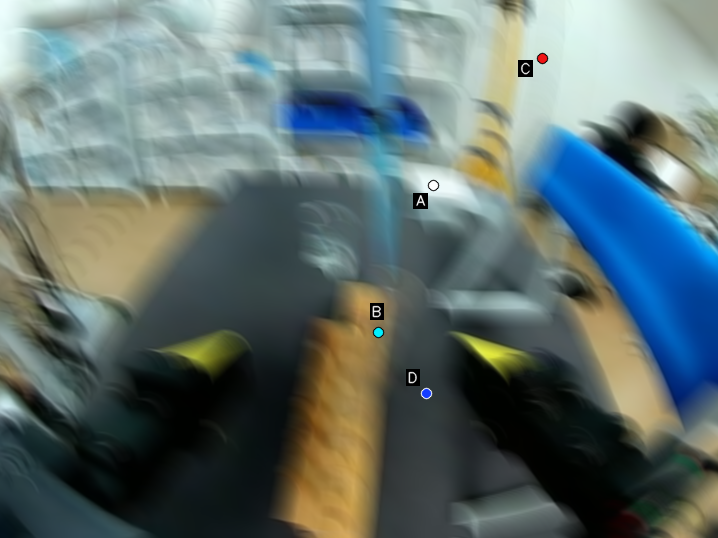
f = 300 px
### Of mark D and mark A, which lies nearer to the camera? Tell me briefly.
Going with mark D.

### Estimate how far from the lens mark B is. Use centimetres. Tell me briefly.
Looks like 15.2 centimeters.

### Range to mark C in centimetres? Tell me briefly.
Somewhere near 158.5 centimeters.

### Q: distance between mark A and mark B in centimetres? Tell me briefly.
They're about 46.5 centimeters apart.

